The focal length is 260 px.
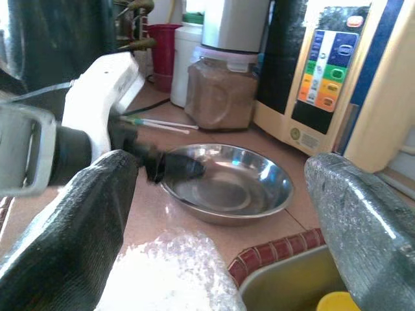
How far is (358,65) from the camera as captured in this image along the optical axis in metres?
0.320

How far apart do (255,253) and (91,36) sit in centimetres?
35.7

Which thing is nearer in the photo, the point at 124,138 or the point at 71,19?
the point at 124,138

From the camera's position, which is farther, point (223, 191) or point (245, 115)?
point (245, 115)

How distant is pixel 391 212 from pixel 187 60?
0.544 m

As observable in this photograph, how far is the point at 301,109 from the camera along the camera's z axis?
403 millimetres

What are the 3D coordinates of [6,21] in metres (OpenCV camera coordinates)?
(-0.257, -0.166, 0.328)

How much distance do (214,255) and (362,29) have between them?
0.313 metres

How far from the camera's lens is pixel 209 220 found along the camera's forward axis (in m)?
0.277

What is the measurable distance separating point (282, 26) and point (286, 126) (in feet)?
0.536

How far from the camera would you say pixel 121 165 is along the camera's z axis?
0.086 metres

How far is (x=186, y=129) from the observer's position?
503 mm

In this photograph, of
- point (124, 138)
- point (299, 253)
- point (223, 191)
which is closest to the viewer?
point (124, 138)

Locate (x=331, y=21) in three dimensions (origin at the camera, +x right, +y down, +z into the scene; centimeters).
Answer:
(16.5, -17.4, 34.4)

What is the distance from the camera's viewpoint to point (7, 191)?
152mm

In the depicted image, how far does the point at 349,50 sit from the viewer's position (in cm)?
32.7

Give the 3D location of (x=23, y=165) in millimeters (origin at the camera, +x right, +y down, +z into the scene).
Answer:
(-112, 9, 156)

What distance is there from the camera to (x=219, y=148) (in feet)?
1.238

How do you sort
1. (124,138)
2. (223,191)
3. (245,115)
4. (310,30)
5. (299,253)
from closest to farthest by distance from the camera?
(124,138), (299,253), (223,191), (310,30), (245,115)

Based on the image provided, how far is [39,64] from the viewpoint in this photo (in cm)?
35.4

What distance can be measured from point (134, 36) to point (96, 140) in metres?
0.498

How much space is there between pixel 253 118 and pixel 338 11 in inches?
9.08

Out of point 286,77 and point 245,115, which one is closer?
point 286,77
